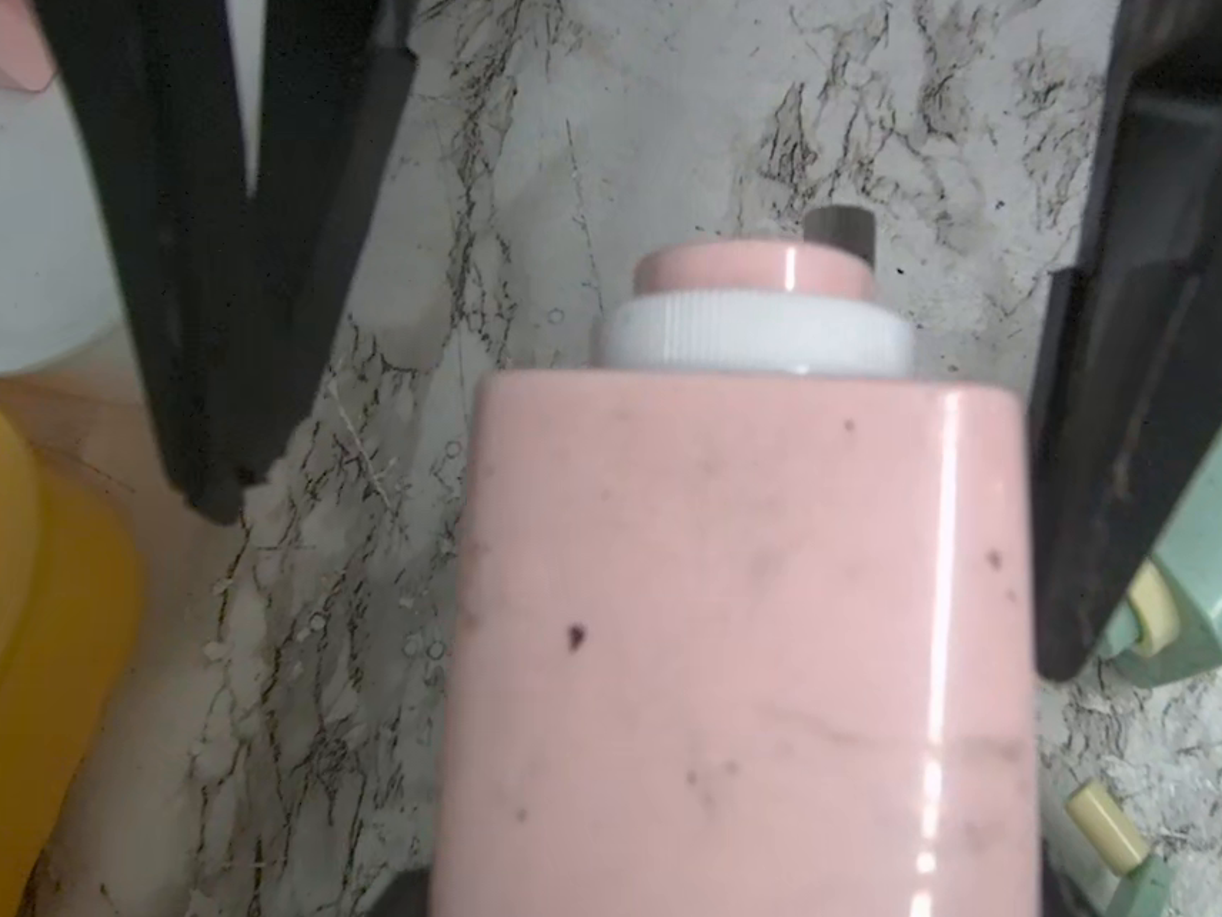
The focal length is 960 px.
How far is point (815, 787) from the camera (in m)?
0.076
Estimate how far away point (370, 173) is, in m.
0.119
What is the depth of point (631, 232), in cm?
32.6
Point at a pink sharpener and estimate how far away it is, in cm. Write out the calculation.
Pixel: (737, 717)
Edges: (444, 723), (1035, 723)
Size in pixels = 1035 - 444 = 591 px
Real size ≈ 5.0 cm
Distance from the camera = focal length * real size / size in pixels = 960 * 5.0 / 591 = 8.1 cm
